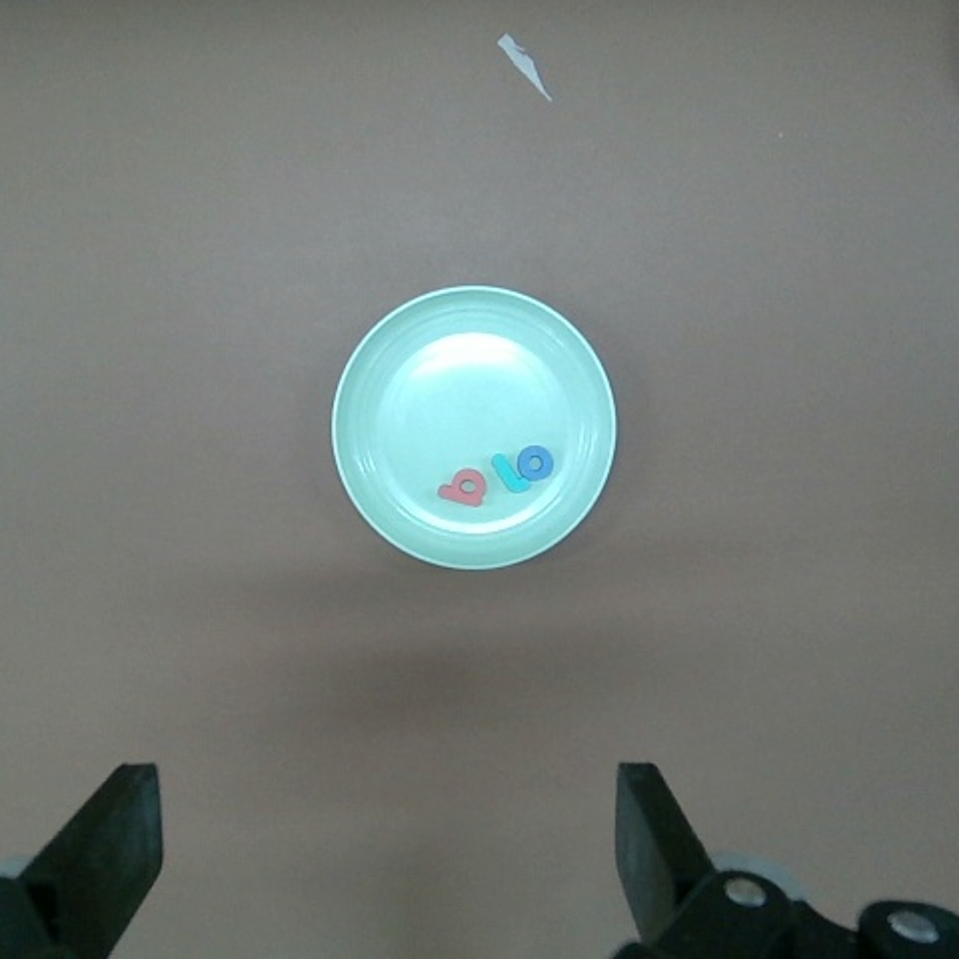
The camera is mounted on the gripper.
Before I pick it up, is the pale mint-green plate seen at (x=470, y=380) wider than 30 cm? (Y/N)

N

